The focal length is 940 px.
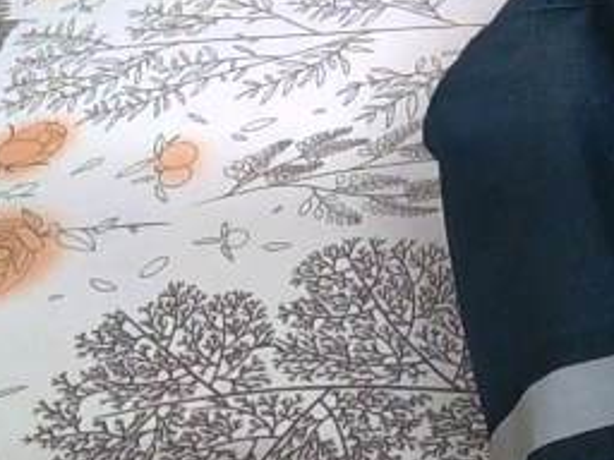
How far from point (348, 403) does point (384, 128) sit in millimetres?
82

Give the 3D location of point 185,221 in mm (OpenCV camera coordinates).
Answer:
(-29, -2, 238)

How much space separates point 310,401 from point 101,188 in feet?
0.30

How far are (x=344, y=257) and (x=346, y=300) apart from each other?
13 mm

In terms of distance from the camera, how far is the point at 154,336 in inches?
8.50

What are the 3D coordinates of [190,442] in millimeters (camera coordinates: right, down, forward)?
(-23, 43, 194)

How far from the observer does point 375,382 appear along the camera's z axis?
0.19 metres

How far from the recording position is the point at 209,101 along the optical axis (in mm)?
268

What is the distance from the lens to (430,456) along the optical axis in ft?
0.58

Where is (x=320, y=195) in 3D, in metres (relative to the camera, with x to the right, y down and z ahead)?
(0.004, -0.008, 0.233)

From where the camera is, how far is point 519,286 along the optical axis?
0.470 feet

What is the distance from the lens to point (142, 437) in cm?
19.8

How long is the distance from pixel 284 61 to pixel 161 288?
82 mm

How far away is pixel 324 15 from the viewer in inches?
11.12

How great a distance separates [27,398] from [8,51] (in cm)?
13.4

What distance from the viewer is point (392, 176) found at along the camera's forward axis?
23.1 cm

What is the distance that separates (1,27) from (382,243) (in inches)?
6.40

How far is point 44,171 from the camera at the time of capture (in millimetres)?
264
